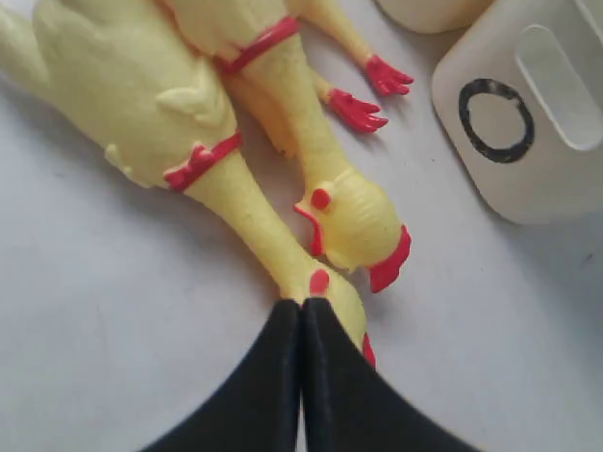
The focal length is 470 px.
Operator: What is the true 3D distance from pixel [478, 213] to pixel [207, 294]? Tell me briefly.
Robot: Looks like 22.5 cm.
Operator: Distance from camera: which is greater, pixel [478, 213] or pixel [176, 244]? Tell me briefly.
Robot: Looks like pixel [478, 213].
Operator: Tell me the distance from the viewpoint to pixel [142, 261]. Answer in a sentence.
Robot: Pixel [142, 261] sits about 27.6 cm away.
Operator: Tell me if pixel [261, 341] is farther away than pixel [245, 275]. Yes or no?
Robot: No
Operator: Give me the range from the camera to pixel [503, 215]. Tell me briefly.
Robot: Depth: 36.8 cm.
Operator: For this image, determine the depth of pixel [207, 294]. Tell me briefly.
Robot: Somewhere near 28.4 cm.
Operator: Based on this photo, what's the distance between pixel [261, 341] and pixel [245, 275]? Tell me briefly.
Robot: 20.2 cm or so.
